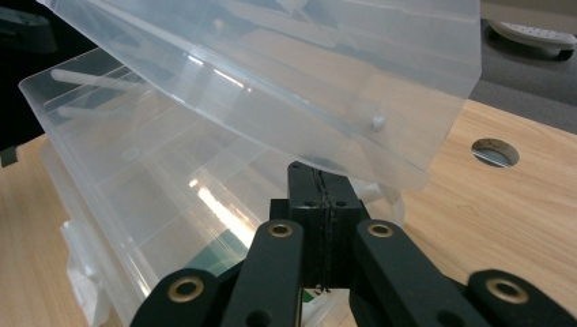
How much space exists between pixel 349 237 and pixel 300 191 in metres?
0.019

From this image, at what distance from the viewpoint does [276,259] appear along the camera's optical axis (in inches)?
2.44

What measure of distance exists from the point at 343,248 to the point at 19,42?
29.5 cm

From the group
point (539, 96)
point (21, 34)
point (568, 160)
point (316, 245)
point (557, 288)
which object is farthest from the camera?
point (539, 96)

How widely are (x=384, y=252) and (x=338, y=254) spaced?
1.9 centimetres

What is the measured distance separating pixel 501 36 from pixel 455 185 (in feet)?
5.957

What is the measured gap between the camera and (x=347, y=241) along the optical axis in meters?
0.082

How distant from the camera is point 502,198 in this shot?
1.018 feet

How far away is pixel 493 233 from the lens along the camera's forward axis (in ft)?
0.938

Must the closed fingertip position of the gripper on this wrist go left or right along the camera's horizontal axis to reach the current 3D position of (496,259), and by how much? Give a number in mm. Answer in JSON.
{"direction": "right", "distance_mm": 182}

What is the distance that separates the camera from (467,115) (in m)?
0.402

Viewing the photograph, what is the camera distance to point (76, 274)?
245 millimetres

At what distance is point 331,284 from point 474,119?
1.325 feet

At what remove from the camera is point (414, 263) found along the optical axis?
6.2cm

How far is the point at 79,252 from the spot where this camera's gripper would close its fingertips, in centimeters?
19.7

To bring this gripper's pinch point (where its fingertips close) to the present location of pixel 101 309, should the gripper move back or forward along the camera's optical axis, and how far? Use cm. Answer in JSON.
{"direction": "forward", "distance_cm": 10.4}

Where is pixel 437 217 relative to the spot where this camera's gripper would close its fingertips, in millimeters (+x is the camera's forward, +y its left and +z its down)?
(192, -146, 49)

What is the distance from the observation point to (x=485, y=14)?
1.154 m

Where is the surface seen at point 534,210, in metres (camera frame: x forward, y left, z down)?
(0.297, -0.249, 0.048)

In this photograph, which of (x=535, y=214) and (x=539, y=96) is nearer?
(x=535, y=214)

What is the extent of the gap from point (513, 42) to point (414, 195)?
1.800m

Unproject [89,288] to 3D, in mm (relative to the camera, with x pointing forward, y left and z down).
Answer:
(229, 155, 98)

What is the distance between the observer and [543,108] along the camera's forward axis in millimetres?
1235

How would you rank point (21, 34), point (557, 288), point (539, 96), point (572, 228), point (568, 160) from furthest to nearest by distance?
point (539, 96), point (568, 160), point (572, 228), point (557, 288), point (21, 34)

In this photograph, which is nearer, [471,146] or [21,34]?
[21,34]

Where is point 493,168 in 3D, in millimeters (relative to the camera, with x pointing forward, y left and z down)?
(339, -237, 6)

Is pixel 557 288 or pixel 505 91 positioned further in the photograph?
pixel 505 91
